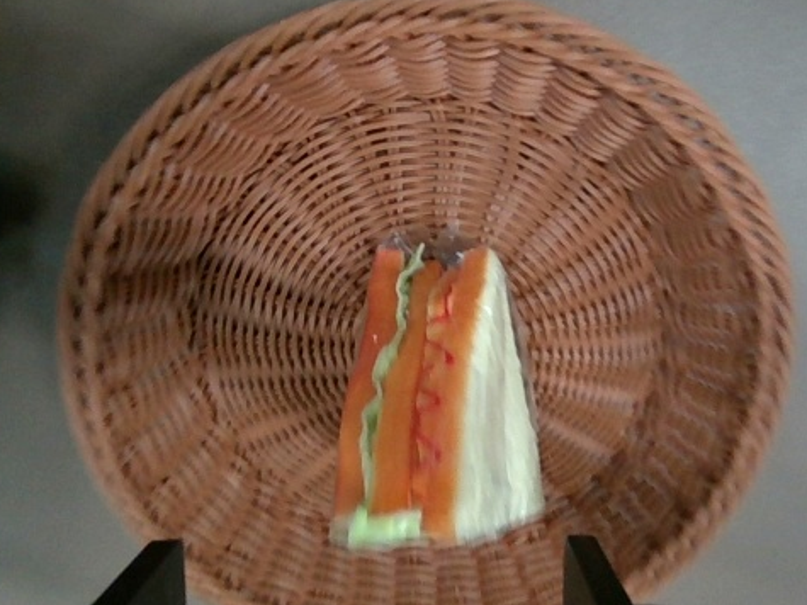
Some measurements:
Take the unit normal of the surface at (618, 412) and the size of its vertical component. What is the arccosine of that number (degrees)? 4
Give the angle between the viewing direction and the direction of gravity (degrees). 18
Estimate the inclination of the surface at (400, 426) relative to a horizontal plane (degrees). 49
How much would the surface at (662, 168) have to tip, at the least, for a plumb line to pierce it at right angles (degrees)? 36
